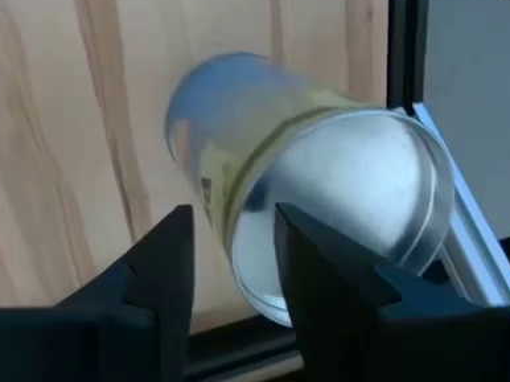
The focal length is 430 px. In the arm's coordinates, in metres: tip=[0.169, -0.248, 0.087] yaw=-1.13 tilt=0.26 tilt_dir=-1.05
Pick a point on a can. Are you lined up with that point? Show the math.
Can: pixel (274, 142)
Spot straight below the gripper: (227, 214)
Offset right in the picture: about 0.013 m
Offset up in the picture: about 0.020 m
Picture right, in the arm's axes = (cos(yaw), sin(yaw)) = (cos(-1.13), sin(-1.13)) = (0.427, -0.904)
Picture up, in the arm's axes = (-sin(yaw), cos(yaw)) = (0.904, 0.427)
Move = offset right * picture right + offset up * picture up = 0.013 * (0.427, -0.904) + 0.020 * (0.904, 0.427) = (0.024, -0.003) m
Goal = tip + move = (0.169, -0.248) + (0.024, -0.003) = (0.193, -0.251) m
Length of the move = sqrt(0.024^2 + (-0.003)^2) = 0.024 m
Lined up (within 0.02 m)? 0.024 >= 0.02, so no
